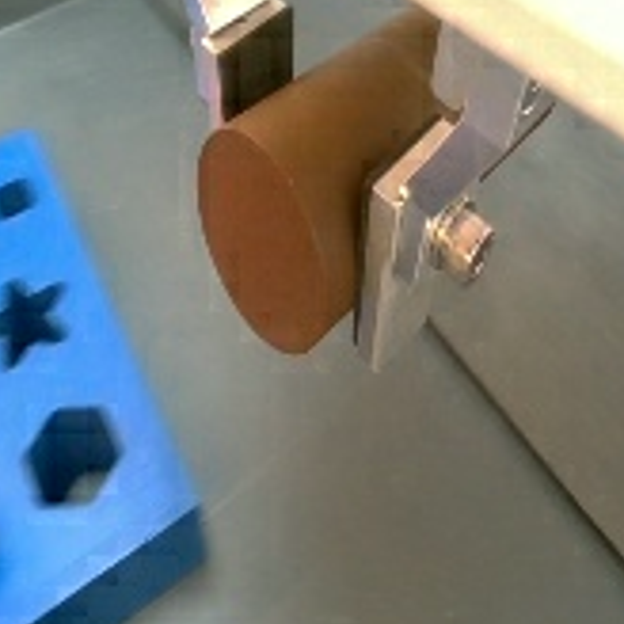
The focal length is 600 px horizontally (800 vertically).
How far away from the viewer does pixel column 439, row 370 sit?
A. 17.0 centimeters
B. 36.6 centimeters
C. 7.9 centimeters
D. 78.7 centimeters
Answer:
B
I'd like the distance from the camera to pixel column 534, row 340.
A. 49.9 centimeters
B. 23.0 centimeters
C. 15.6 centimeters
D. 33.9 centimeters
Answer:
D
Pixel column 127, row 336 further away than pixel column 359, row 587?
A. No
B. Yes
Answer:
B
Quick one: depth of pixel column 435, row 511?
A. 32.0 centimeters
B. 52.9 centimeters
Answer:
A
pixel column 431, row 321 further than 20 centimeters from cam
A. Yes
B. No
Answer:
A
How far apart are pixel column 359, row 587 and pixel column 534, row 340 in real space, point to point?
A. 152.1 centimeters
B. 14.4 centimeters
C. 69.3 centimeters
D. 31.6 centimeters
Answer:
B
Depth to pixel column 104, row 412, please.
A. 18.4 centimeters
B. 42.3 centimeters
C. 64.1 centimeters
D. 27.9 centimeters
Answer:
D
